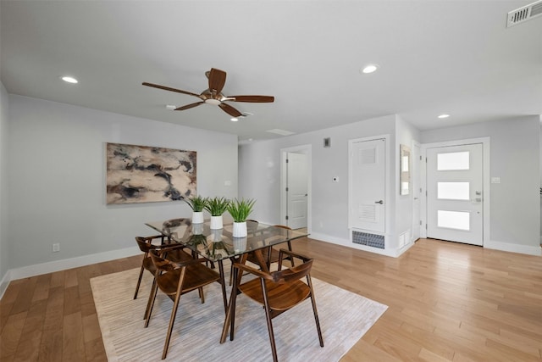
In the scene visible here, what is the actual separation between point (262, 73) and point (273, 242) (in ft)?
5.58

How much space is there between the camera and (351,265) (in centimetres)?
329

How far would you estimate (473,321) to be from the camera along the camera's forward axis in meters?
1.99

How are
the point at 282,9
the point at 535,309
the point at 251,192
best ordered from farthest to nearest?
the point at 251,192
the point at 535,309
the point at 282,9

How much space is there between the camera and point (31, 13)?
4.80ft

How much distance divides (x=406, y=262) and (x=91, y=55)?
474 centimetres

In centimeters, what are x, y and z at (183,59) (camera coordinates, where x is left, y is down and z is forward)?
(81, -112, 198)

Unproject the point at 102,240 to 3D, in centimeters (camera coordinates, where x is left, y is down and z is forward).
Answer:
(271, 96, 347)

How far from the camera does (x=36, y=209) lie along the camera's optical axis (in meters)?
2.98

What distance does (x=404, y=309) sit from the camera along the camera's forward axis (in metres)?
2.18

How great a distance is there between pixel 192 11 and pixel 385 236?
4.03m

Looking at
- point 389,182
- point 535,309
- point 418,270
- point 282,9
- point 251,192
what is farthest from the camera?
point 251,192

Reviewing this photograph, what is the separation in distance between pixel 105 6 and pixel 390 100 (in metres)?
3.17

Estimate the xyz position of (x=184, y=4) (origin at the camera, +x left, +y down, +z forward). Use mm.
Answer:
(556, -1129, 1379)

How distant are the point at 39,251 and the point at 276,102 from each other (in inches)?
154

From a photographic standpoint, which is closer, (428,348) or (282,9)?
(282,9)

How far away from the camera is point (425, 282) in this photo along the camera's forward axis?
275cm

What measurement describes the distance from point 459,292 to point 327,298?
5.17 ft

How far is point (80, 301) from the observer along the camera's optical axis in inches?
91.0

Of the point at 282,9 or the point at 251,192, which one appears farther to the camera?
the point at 251,192

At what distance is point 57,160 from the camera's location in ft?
10.2

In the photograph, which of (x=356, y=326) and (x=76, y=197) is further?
(x=76, y=197)

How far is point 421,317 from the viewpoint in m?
2.04
